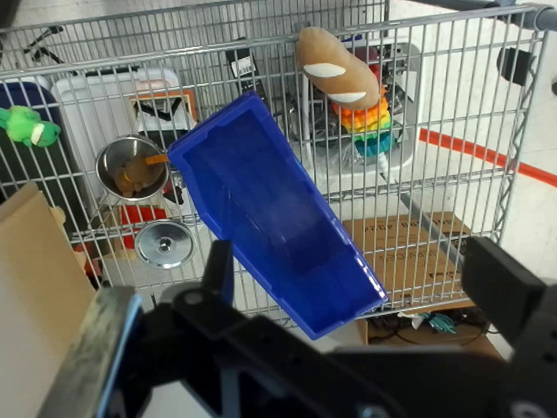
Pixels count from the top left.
Give the 3D distance separating the spot at x=21, y=33 and the spot at x=1, y=366. Give it in cm.
approximately 90.9 centimeters
Figure out whether the spot at x=50, y=26 or the spot at x=73, y=381 is nearer the camera.
the spot at x=73, y=381
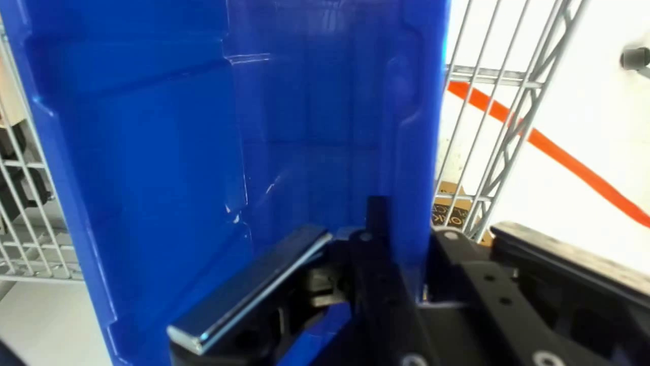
Give the 3D distance separating the spot at x=503, y=248 and the spot at x=539, y=71. Give it in cm.
approximately 26.1 centimeters
Figure out whether the spot at x=135, y=206 or the spot at x=290, y=193 is nearer the camera.
the spot at x=135, y=206
